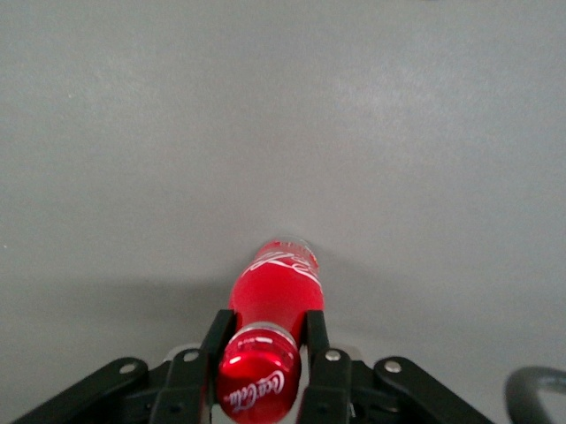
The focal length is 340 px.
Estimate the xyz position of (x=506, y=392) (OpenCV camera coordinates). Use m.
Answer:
(0.193, 0.159, 0.298)

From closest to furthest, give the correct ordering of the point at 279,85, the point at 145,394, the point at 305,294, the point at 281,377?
the point at 145,394
the point at 281,377
the point at 305,294
the point at 279,85

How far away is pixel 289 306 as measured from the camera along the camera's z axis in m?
0.143

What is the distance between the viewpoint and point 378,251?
29.1 cm

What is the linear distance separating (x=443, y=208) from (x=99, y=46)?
1.053 ft

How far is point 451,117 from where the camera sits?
28.3 cm

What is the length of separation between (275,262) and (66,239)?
223 mm

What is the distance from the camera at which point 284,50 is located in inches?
11.09

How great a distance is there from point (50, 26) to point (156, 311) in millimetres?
257

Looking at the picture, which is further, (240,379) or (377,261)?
(377,261)

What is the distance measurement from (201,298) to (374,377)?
22.0 centimetres

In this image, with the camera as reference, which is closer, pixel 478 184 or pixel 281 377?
pixel 281 377

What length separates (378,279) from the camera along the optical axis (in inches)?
11.53

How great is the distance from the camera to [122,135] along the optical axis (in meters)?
0.288

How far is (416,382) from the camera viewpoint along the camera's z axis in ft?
0.306

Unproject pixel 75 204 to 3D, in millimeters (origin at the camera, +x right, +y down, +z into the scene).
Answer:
(-183, -7, 293)

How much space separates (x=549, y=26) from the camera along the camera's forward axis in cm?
27.7

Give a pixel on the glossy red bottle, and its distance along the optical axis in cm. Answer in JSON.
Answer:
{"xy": [275, 295], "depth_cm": 14.7}
